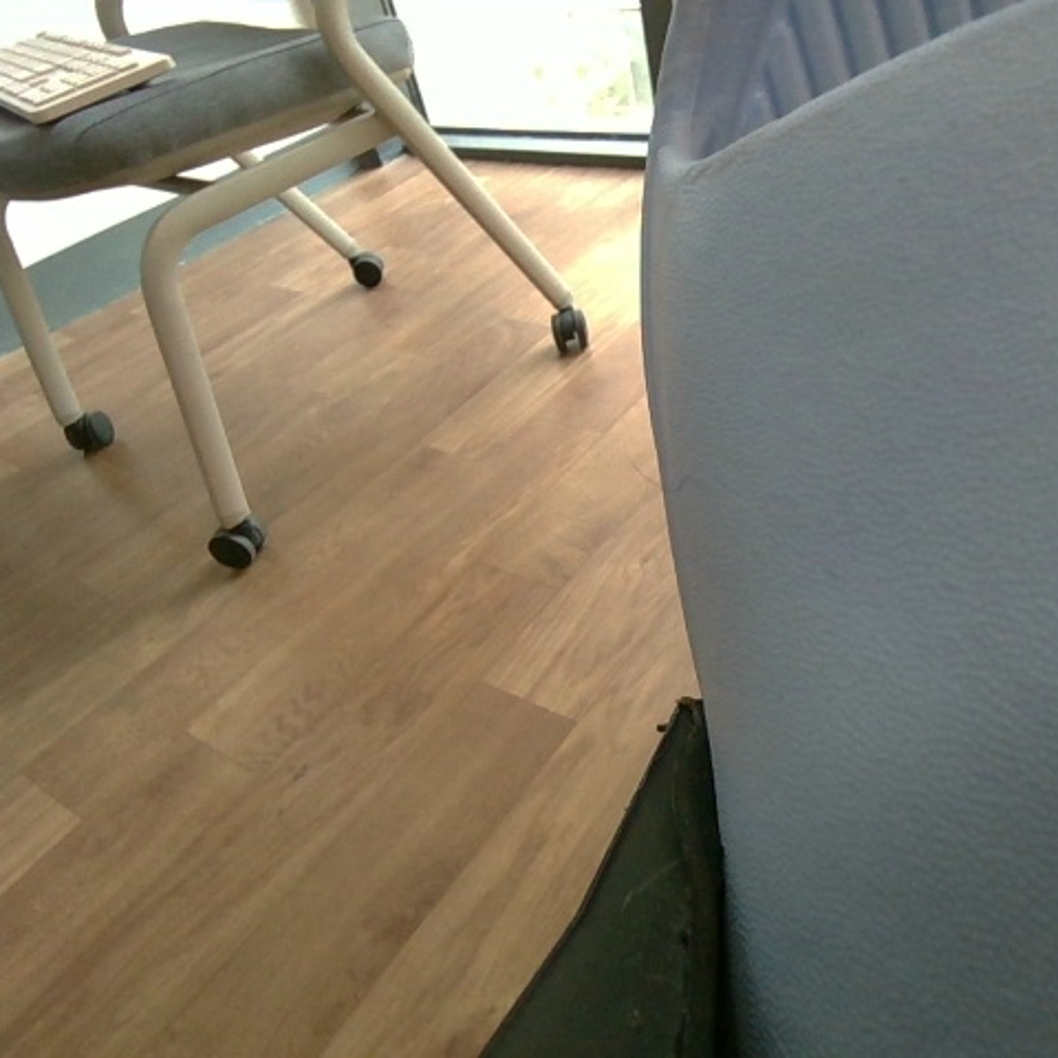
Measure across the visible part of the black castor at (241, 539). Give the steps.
Physical span ≈ 6.2 cm
Edges: (219, 563), (259, 522)
Apparent span = √((259 - 219)² + (563 - 522)²) = 57 px
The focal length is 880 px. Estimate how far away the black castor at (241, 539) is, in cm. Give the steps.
Distance = focal length · physical span / apparent span = 880 · 6.2 / 57 = 95.7 cm
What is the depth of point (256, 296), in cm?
154.6
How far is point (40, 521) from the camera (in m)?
1.12
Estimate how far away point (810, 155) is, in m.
0.07
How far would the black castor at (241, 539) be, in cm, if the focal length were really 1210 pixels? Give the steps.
Distance = focal length · physical span / apparent span = 1210 · 6.2 / 57 = 131.6 cm
